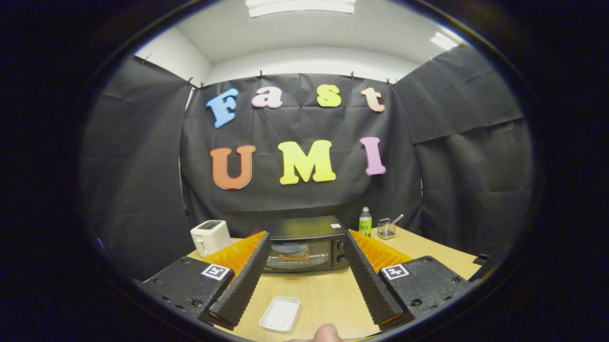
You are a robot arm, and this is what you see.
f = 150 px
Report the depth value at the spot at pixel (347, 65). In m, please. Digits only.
1.062

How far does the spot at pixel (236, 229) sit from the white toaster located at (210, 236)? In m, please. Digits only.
0.367

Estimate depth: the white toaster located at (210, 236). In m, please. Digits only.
0.469

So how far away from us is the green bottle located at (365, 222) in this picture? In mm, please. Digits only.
637

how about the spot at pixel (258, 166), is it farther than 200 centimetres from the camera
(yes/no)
No.

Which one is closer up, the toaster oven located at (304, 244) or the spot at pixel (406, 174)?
toaster oven located at (304, 244)

